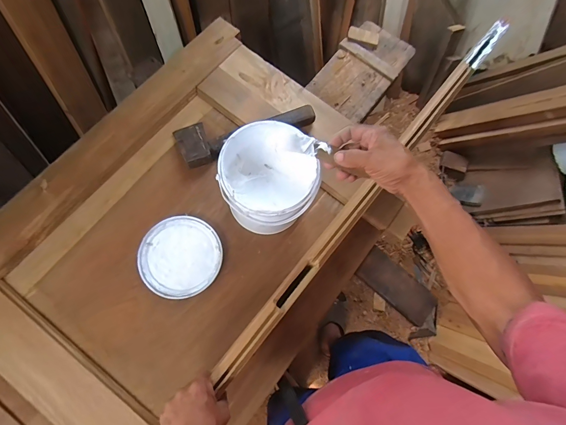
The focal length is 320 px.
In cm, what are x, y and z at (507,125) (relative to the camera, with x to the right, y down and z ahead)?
(92.1, -35.5, 130.0)

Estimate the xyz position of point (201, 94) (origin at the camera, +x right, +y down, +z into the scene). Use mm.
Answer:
(-204, -297, 798)

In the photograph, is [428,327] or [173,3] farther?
[428,327]

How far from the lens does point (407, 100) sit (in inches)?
59.81

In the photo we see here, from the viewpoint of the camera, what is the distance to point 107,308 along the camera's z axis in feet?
2.140

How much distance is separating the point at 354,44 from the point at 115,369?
39.74 inches

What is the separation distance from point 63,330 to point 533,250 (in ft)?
4.634

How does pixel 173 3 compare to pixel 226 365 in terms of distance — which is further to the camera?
pixel 173 3

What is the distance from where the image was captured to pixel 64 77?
2.738 ft

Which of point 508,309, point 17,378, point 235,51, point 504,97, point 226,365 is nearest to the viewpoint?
point 508,309

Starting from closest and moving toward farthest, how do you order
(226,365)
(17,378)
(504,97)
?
(226,365) < (17,378) < (504,97)

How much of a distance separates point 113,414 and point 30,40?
0.838 meters

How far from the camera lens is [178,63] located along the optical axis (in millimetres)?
817

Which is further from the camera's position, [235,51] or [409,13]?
[409,13]

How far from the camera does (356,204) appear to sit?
62.9 centimetres

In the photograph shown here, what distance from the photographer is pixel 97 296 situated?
0.655m

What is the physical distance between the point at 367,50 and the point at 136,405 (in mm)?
1045

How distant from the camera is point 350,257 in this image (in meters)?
0.755

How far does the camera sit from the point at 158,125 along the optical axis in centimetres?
76.7

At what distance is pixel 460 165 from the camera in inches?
57.48

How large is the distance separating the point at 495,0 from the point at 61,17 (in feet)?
4.765

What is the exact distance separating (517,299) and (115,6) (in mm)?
1055

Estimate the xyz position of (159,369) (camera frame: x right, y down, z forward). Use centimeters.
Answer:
(-24.9, 31.6, 64.0)
